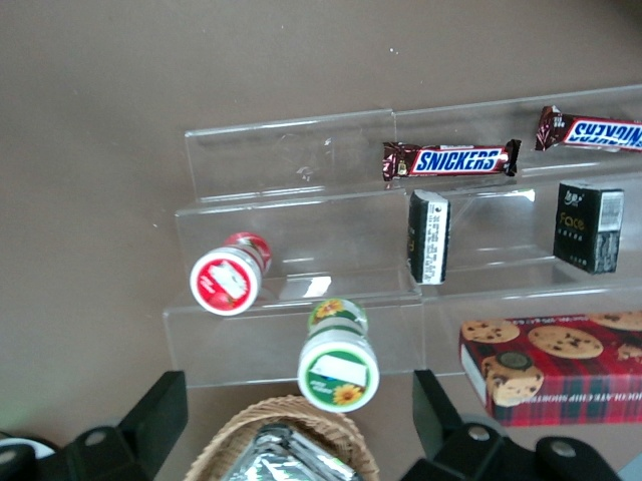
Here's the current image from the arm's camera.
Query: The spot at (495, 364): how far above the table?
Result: It's 0.217 meters up.
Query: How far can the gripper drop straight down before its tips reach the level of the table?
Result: I'd estimate 0.326 meters.
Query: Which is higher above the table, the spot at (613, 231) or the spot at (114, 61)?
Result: The spot at (613, 231) is higher.
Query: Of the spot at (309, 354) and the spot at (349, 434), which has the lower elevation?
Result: The spot at (349, 434) is lower.
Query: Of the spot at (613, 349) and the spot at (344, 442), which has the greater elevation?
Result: It's the spot at (613, 349).
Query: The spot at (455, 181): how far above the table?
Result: It's 0.025 meters up.
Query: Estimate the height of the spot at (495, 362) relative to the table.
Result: Its height is 0.213 meters.
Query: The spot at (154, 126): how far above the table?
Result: Its height is 0.000 meters.
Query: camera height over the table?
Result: The camera is at 0.464 meters.
